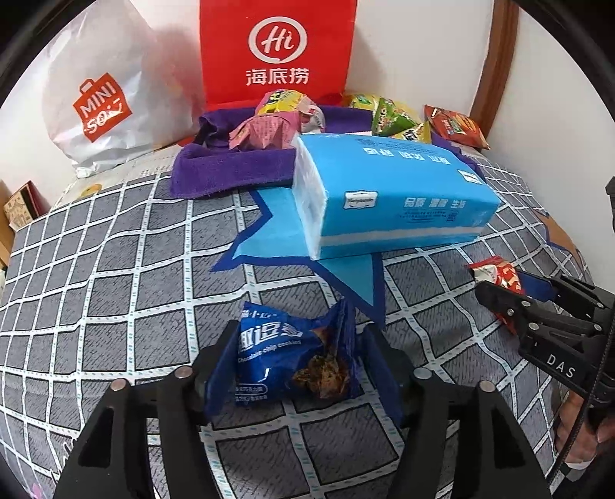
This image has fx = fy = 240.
Question: Between pixel (170, 114) and pixel (125, 192), which is at greater depth?
Answer: pixel (170, 114)

Question: How far do you reckon pixel (293, 143) is from pixel (366, 311), in mm?
Answer: 165

Question: Does pixel (366, 311) appear closer to the camera than pixel (289, 242) in this picture?
Answer: Yes.

Question: Need the closer of pixel (232, 309) and pixel (269, 264) to the camera.
Answer: pixel (232, 309)

